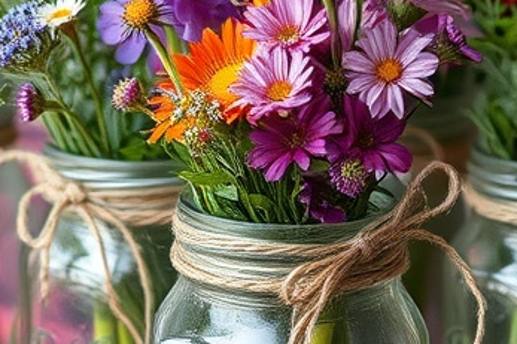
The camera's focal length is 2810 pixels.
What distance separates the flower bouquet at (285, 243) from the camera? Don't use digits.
Ninety-seven centimetres
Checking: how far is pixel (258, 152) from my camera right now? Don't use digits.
Ninety-five centimetres
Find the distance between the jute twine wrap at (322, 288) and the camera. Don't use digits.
Ninety-seven centimetres
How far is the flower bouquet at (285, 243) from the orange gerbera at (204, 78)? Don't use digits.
Six centimetres
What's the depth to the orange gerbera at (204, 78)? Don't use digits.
Ninety-nine centimetres
